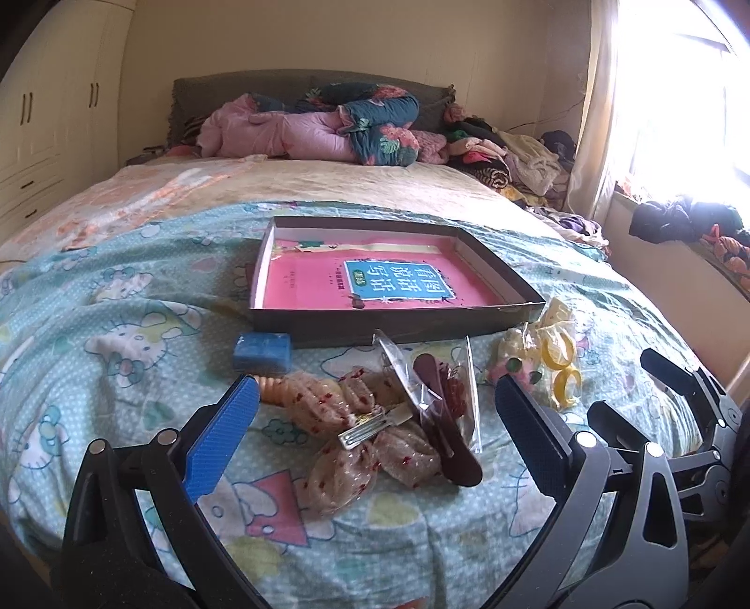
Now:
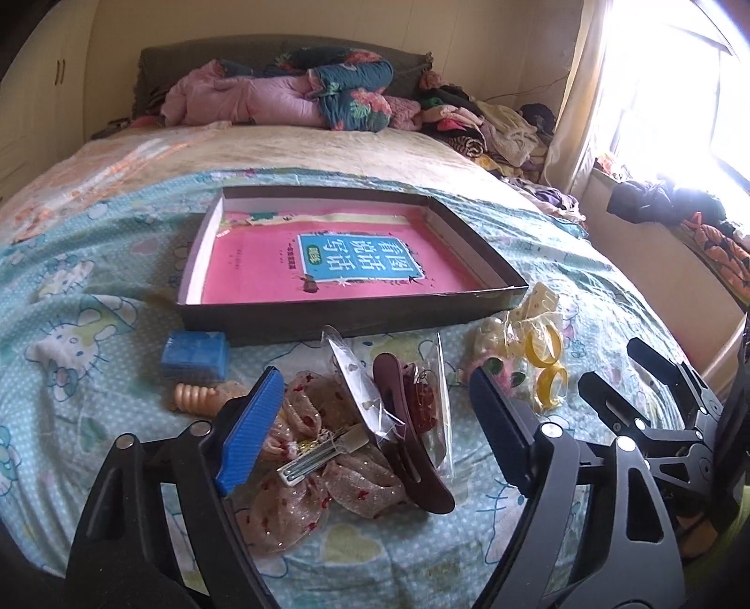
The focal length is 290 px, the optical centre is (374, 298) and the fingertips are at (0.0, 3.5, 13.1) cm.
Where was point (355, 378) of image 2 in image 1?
[402, 369]
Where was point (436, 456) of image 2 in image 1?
[466, 436]
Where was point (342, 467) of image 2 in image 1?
[391, 436]
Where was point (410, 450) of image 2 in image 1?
[446, 430]
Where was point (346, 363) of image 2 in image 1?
[394, 358]
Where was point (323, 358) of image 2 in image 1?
[372, 358]
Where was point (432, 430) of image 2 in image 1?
[463, 415]
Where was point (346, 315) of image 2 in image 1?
[390, 324]
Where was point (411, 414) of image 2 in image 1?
[446, 401]
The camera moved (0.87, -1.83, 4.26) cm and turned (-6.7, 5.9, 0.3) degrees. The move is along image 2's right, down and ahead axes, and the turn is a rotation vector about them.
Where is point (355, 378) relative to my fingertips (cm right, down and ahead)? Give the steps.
In image 1: (402, 369)
Lens distortion: small
With the camera's turn undone = (402, 369) rotated by (6.7, -5.9, -0.3) degrees = (372, 334)
Disparity in y = 334 - 378 = -44 px
Pixels from centre = 334 - 298 = 36 px
Depth = (focal length · move down - pixels from centre · move ahead) / disparity = (290 · (-1.83) - 36 · 4.26) / (-44) = (-530.7 - 153.36) / (-44) = -684.06 / (-44) = 15.5 cm
Right of the camera = (x - centre x) · depth / focal length = (355 - 374) · 15.5 / 290 = -1.0 cm
Down from the camera = (y - centre y) · depth / focal length = (378 - 298) · 15.5 / 290 = 4.3 cm
Offset = (right, down, depth) - fingertips = (-1.0, 4.3, 15.5) - (0.0, 3.5, 13.1) = (-1.0, 0.8, 2.4) cm
Between the fingers? no
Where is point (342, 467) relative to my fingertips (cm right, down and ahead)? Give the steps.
In image 1: (391, 436)
Lens distortion: too large to triangulate
Depth ≈ 11.8 cm
Right of the camera ≈ -1.5 cm
Down from the camera ≈ 7.9 cm
Offset = (right, down, depth) - fingertips = (-1.5, 7.9, 11.8) - (0.0, 3.5, 13.1) = (-1.5, 4.4, -1.3) cm
Between the fingers? no
